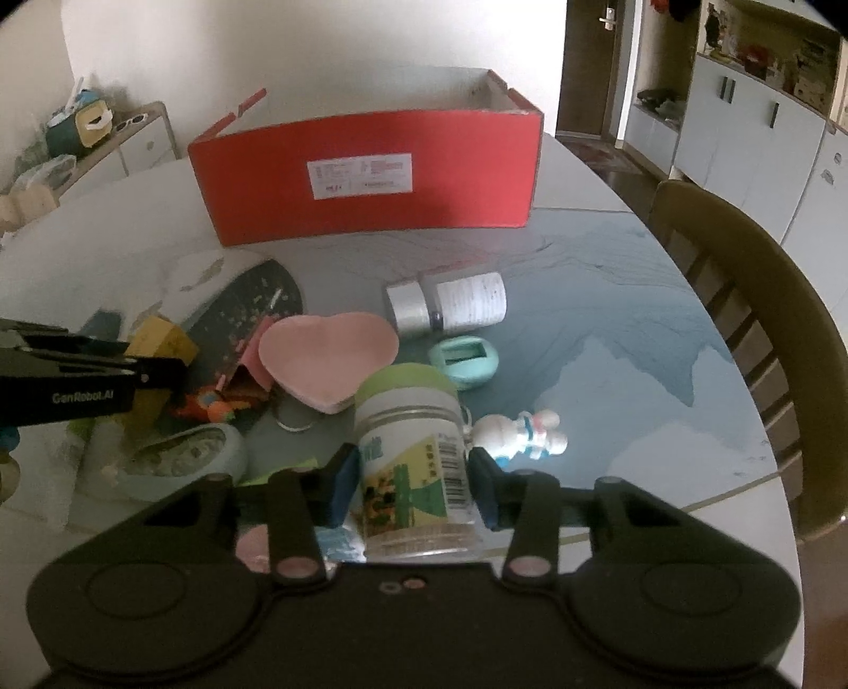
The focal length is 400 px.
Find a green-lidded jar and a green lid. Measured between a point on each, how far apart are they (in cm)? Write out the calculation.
Green-lidded jar: at (407, 420), depth ~ 14.0 cm
Green lid: at (396, 376), depth ~ 15.2 cm
Offset in the image plane ~ 1.6 cm
Depth offset = 15.2 - 14.0 = 1.2 cm
Total distance = sqrt(offset in the image plane**2 + depth offset**2) = sqrt(1.6**2 + 1.2**2) = 2.0 cm
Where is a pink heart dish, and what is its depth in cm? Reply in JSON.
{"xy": [319, 360], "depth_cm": 19.6}
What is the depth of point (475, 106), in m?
0.391
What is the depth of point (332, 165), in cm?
26.0
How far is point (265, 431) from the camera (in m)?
0.200
